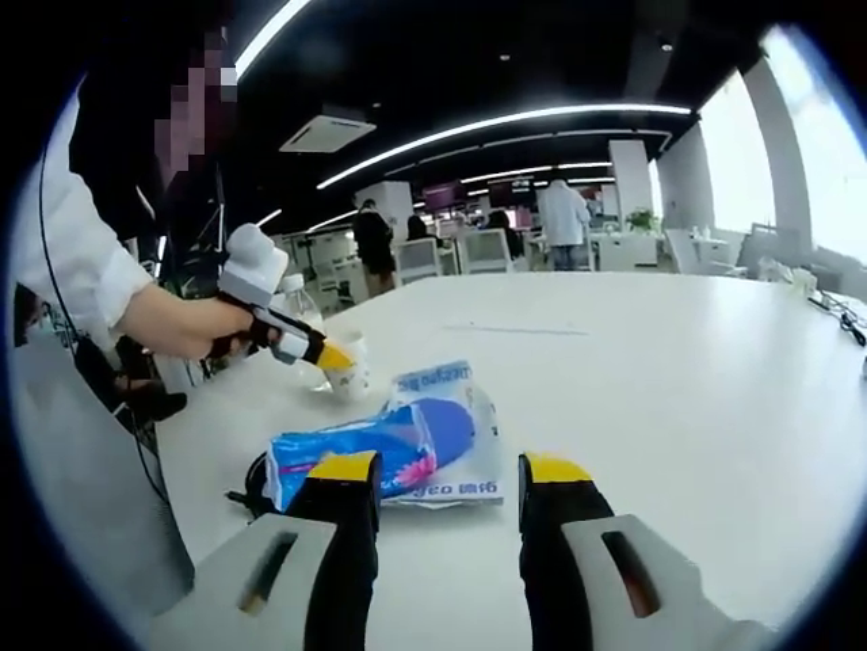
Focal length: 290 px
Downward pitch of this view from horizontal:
18°
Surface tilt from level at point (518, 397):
0°
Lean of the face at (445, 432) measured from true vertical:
86°
